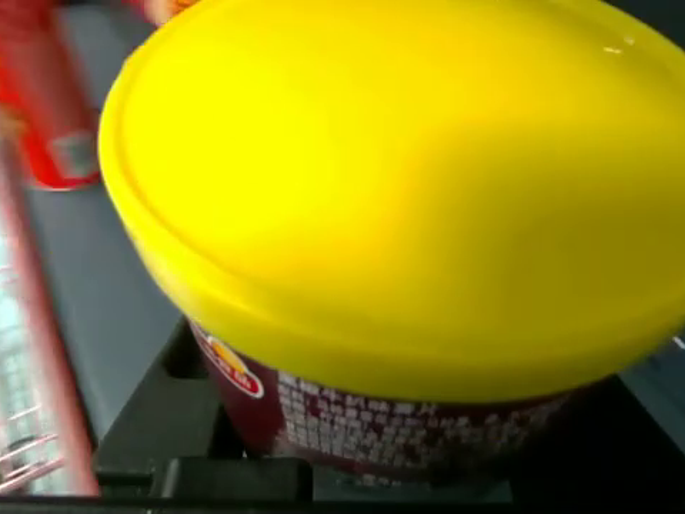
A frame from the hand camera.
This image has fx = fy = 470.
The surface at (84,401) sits 24.5 centimeters from the camera.
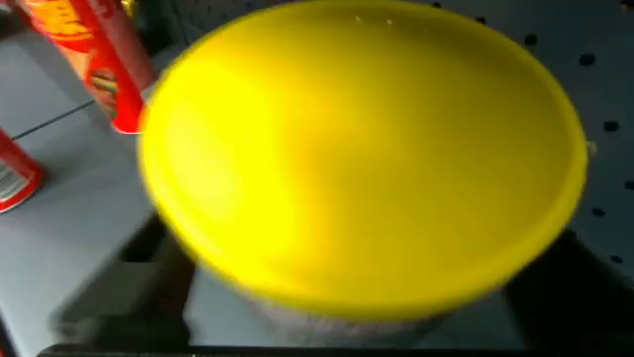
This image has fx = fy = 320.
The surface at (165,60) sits 41.3 centimeters from the camera.
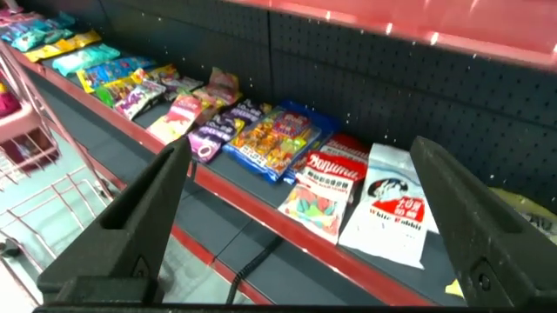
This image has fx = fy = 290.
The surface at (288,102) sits 74.9 centimeters from the camera.
